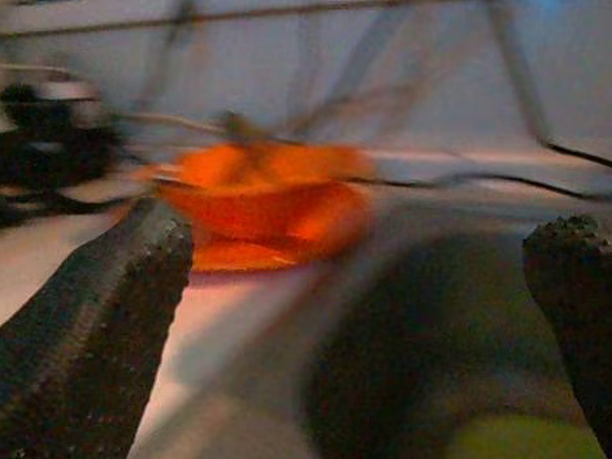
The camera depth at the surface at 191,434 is 8.9 in.
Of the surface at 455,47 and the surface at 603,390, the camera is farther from the surface at 455,47.
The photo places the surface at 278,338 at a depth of 11.5 in.
